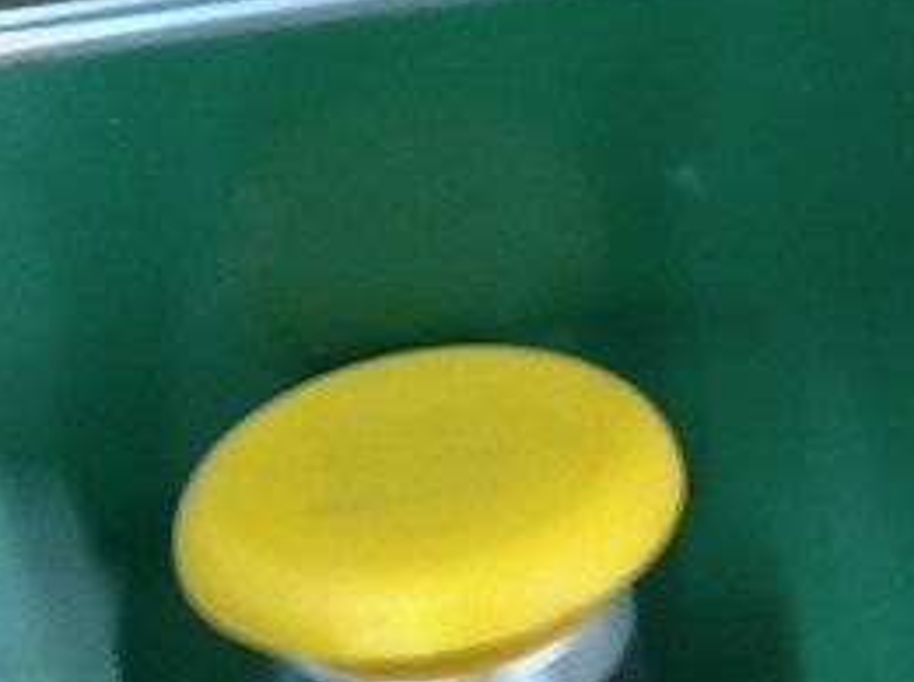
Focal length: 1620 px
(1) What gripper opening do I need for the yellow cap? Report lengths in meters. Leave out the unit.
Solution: 0.028
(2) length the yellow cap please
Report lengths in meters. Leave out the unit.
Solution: 0.040
